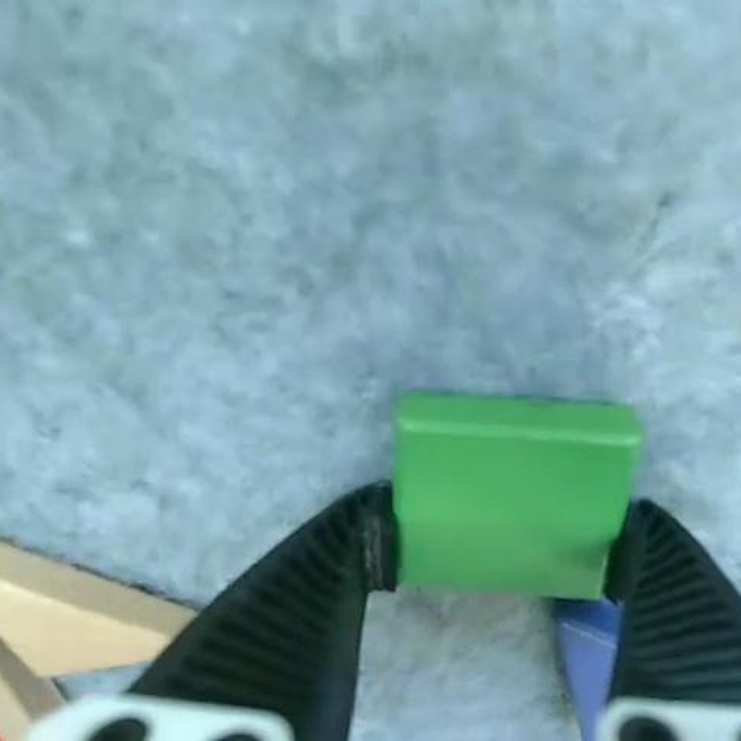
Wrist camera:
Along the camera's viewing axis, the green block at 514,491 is 98 mm out.
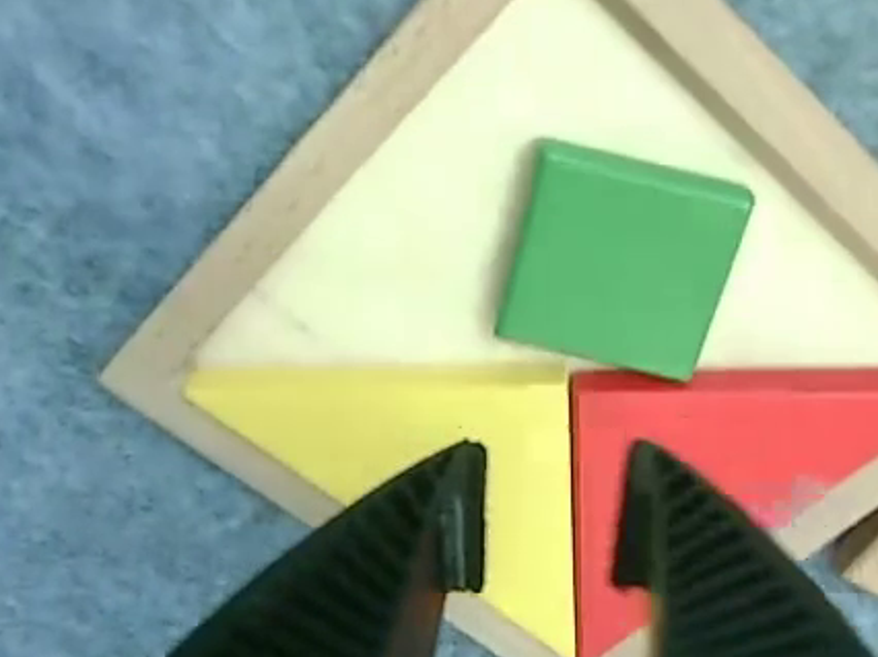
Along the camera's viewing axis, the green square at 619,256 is 149 mm out.
